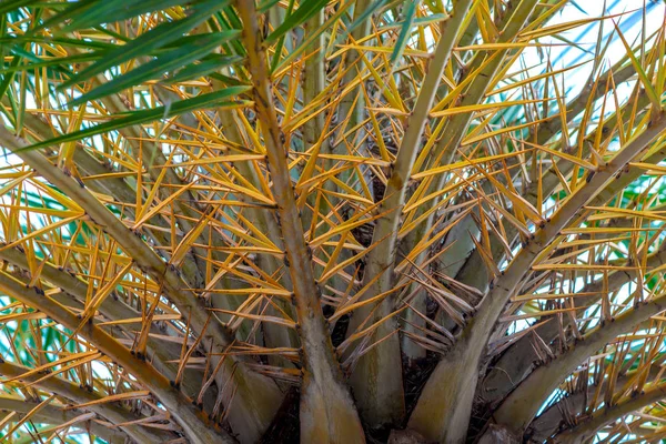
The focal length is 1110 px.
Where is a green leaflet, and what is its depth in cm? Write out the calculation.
Location: (154, 115)
Opposite edges: (23, 149), (248, 89)
Apparent size = sqrt((248 - 23)^2 + (149 - 89)^2) = 233 px
Physical size ≈ 33.0 cm
Depth = focal length * physical size / apparent size = 1110 * 33.0 / 233 = 157.2 cm
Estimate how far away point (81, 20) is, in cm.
139.6
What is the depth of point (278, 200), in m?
1.973
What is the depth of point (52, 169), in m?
2.055
